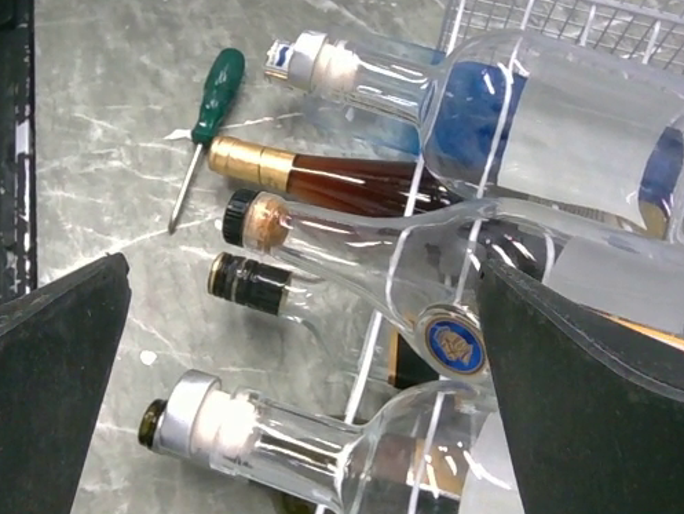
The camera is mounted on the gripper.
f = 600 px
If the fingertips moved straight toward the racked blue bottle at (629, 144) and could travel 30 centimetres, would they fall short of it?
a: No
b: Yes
a
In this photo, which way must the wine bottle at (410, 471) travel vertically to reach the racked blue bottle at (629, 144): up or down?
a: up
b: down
a
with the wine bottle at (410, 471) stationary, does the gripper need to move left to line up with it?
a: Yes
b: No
b
